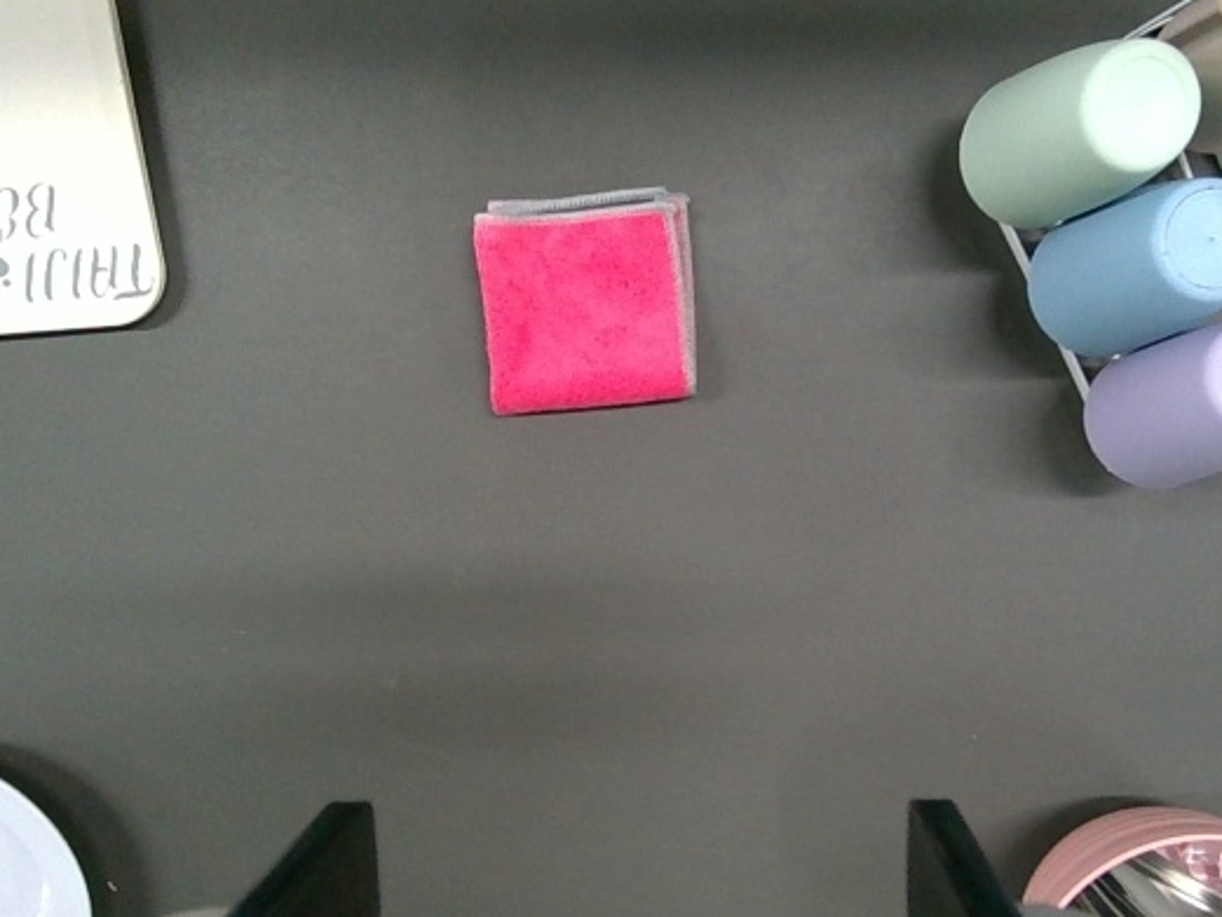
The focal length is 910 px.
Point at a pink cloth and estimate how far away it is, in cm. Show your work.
Position in the image: (585, 306)
Endpoints: (483, 310), (693, 292)
Apparent size = √((693 - 483)² + (310 - 292)²) = 211 px
True size ≈ 12.3 cm
Depth = focal length · true size / apparent size = 910 · 12.3 / 211 = 53.0 cm
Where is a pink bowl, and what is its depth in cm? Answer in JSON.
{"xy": [1206, 885], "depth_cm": 55.3}
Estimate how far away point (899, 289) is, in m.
0.54
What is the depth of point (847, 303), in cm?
54.0
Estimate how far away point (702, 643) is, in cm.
58.4
